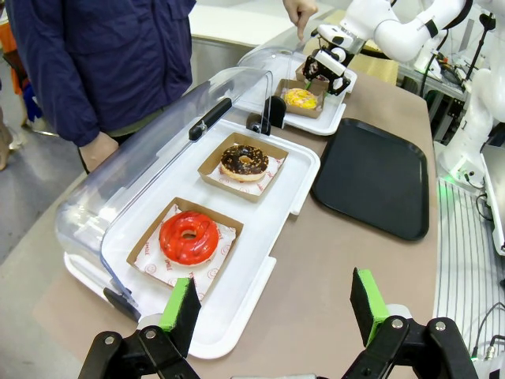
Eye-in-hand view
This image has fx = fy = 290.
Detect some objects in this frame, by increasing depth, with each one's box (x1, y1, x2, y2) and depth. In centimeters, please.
- clear plastic display case: [56, 67, 320, 358]; 27.3 cm
- red donut: [159, 211, 219, 265]; 42.8 cm
- cardboard tray: [198, 133, 288, 202]; 55.1 cm
- chocolate donut: [221, 145, 269, 182]; 55.1 cm
- black tray: [312, 118, 429, 241]; 60.9 cm
- yellow donut: [284, 88, 318, 109]; 73.0 cm
- cardboard tray: [275, 79, 329, 118]; 76.9 cm
- cardboard tray: [295, 62, 329, 83]; 84.3 cm
- clear plastic display case: [236, 47, 357, 136]; 95.4 cm

